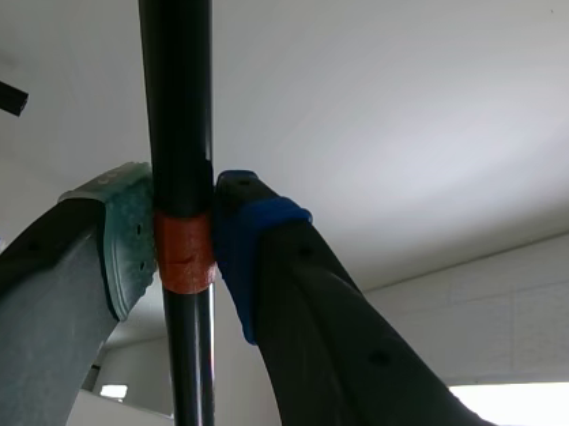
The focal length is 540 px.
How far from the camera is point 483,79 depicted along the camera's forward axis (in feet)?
4.395

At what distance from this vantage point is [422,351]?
2274 millimetres

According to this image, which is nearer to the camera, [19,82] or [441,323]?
[19,82]

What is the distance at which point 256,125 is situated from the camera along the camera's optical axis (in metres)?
1.729

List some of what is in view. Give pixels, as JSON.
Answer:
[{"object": "orange band", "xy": [183, 257]}]

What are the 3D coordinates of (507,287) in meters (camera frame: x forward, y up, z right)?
(1.996, -0.264, 0.789)

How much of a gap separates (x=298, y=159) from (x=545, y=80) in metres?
0.807

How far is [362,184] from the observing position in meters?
1.903

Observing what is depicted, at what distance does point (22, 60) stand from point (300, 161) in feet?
3.230

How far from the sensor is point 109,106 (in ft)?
5.764

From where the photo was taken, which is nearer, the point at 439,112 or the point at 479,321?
the point at 439,112

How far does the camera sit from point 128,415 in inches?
99.85

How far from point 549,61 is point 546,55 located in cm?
2.2

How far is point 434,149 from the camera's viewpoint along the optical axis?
5.358ft

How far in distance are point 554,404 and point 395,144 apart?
0.888 meters

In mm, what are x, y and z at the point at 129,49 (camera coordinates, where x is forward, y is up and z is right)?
(1473, 470, -445)

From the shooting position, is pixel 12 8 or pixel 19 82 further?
pixel 19 82

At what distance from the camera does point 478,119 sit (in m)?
1.472
